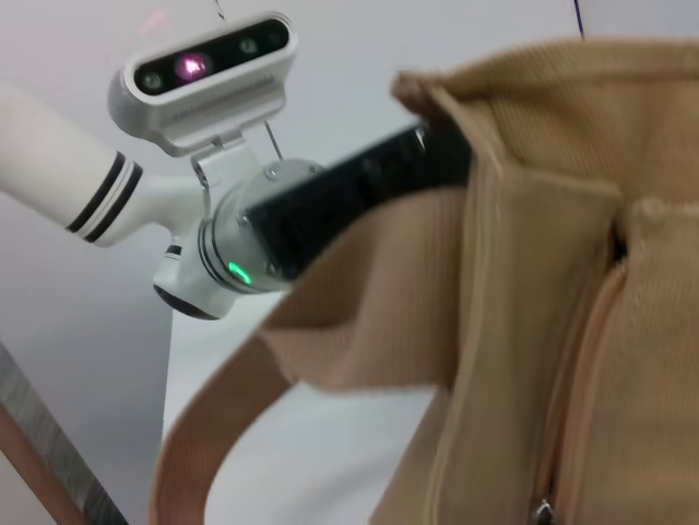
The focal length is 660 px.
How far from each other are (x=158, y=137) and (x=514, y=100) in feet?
0.70

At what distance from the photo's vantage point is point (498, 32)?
84.8 centimetres

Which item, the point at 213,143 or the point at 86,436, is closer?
the point at 213,143

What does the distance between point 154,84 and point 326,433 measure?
0.32 metres

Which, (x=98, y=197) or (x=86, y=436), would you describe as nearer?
(x=98, y=197)

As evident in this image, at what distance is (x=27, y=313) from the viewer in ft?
2.78

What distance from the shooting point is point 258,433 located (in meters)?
0.55

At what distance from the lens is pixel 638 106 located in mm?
159

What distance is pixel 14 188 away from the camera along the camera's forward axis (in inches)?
15.64

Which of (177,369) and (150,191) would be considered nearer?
(150,191)

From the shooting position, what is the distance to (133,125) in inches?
12.30

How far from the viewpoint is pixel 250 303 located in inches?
29.06

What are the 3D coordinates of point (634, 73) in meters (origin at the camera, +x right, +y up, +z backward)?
(0.065, 0.045, -0.157)

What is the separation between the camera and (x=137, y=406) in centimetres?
92.7

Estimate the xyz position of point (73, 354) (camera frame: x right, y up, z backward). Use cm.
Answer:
(-37.3, -12.0, -87.9)

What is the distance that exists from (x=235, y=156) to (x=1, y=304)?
2.100 feet

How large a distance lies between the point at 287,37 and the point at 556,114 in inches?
7.52

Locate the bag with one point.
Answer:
(524,329)
